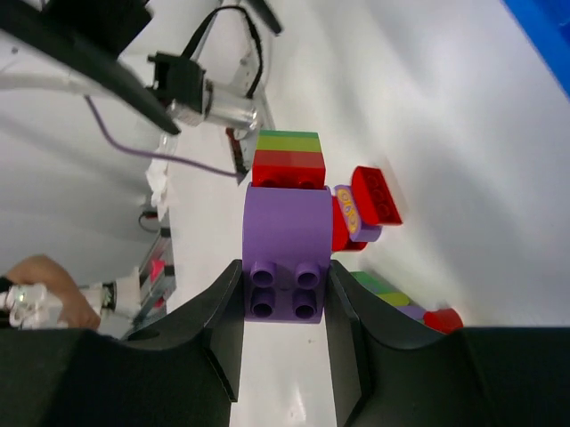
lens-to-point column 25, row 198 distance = 121.7 centimetres
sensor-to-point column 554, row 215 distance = 23.1 centimetres
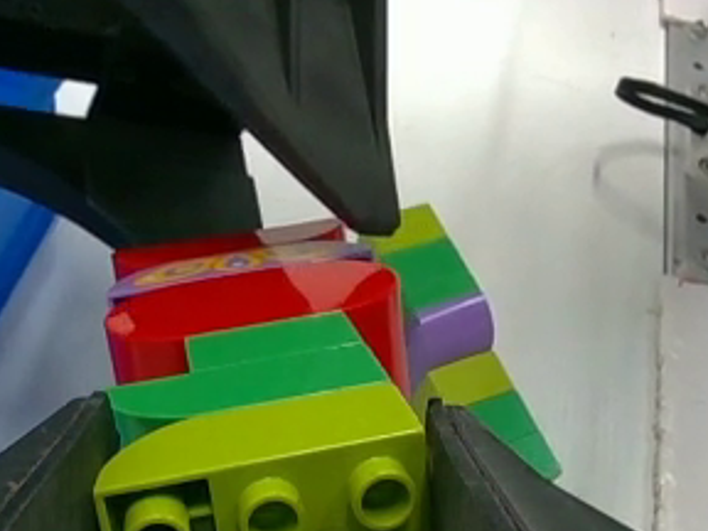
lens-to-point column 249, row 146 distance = 50.1 centimetres
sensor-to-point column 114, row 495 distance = 13.1 centimetres
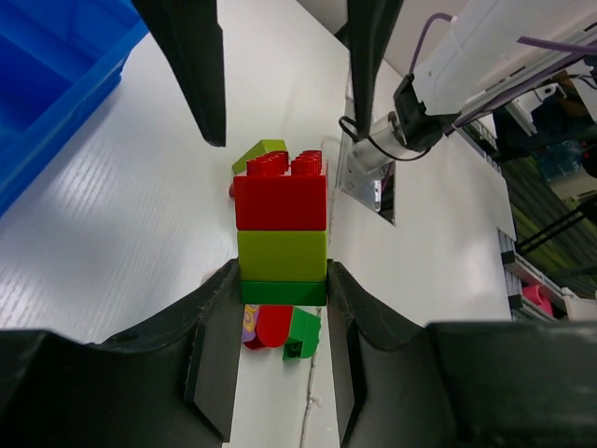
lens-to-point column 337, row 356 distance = 10.4 centimetres
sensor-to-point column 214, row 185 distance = 40.1 centimetres
